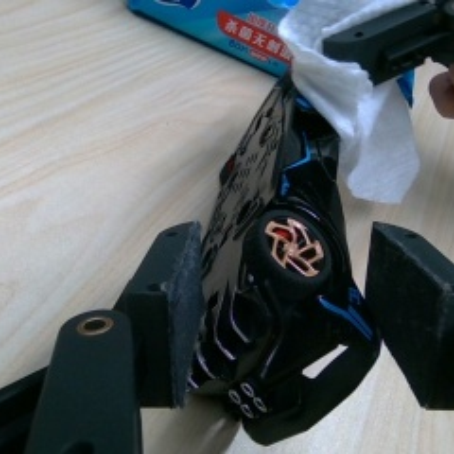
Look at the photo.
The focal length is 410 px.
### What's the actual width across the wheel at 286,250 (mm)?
19 mm

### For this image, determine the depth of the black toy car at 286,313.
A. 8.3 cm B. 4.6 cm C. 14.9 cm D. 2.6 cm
A

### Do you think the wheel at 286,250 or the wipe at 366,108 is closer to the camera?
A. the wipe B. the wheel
B

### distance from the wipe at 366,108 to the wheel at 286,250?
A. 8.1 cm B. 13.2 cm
A

